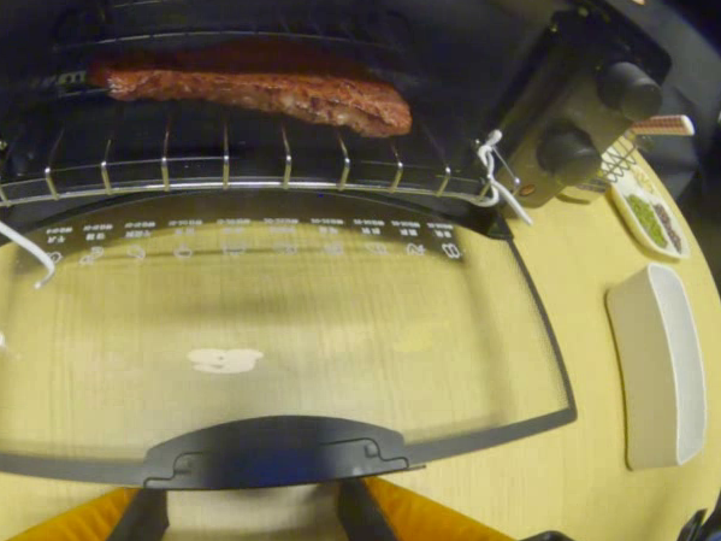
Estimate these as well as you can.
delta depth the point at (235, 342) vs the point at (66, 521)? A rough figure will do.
9 cm
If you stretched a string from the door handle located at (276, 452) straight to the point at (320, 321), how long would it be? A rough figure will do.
8 cm
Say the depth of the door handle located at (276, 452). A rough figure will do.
10 cm
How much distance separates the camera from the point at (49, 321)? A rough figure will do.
13 cm
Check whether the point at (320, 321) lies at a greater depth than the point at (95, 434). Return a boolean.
true
